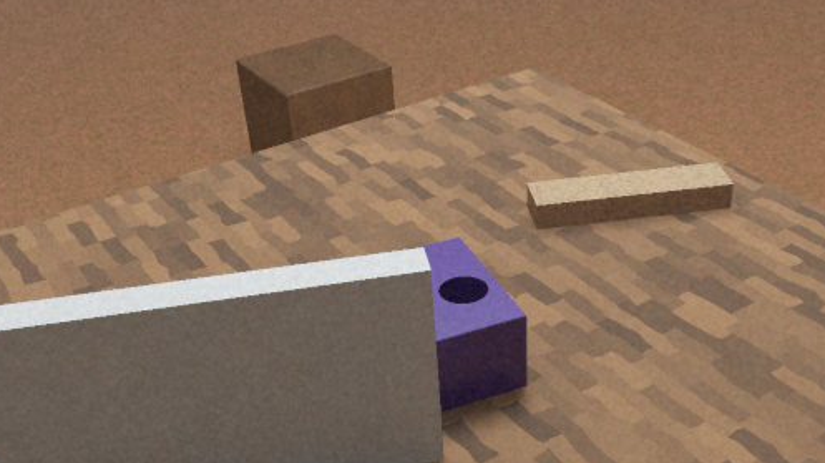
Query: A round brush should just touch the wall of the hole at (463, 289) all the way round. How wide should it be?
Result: Roughly 2.9 centimetres.
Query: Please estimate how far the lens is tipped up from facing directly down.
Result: Roughly 60°.
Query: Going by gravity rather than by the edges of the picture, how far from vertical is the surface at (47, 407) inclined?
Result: Roughly 0°.
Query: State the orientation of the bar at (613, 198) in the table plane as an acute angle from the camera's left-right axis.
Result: Roughly 6°.
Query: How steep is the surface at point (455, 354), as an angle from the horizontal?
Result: Roughly 90°.
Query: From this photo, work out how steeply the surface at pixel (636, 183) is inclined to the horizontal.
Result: Roughly 0°.
